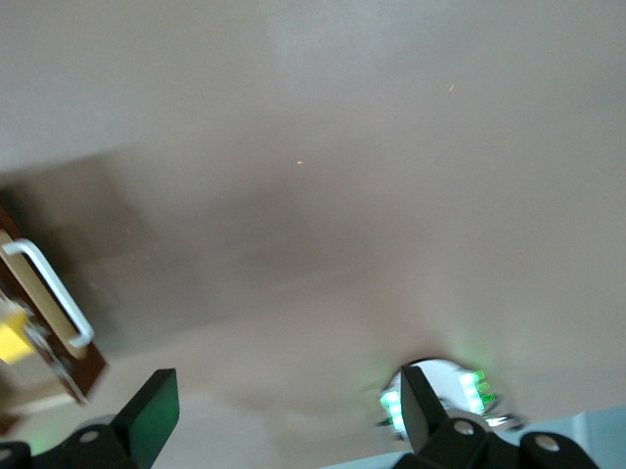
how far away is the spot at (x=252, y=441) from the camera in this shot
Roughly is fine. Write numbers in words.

eighty-seven centimetres

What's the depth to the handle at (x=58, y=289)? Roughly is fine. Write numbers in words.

fifty-one centimetres

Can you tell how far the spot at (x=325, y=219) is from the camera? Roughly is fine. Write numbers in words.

sixty-three centimetres

